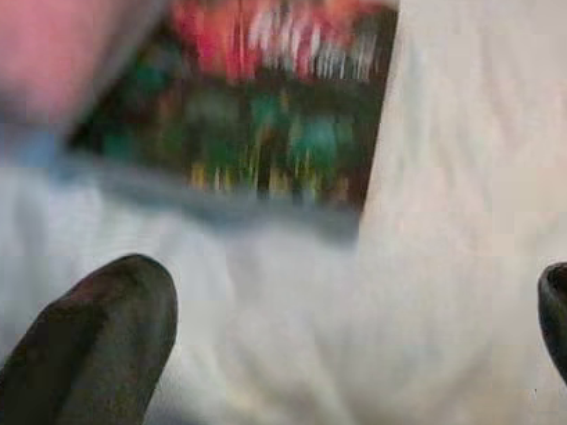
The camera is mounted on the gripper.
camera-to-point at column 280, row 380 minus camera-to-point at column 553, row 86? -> About -82 millimetres.
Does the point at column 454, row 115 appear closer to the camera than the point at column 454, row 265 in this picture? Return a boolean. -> False
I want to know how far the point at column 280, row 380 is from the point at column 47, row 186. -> About 141 millimetres.
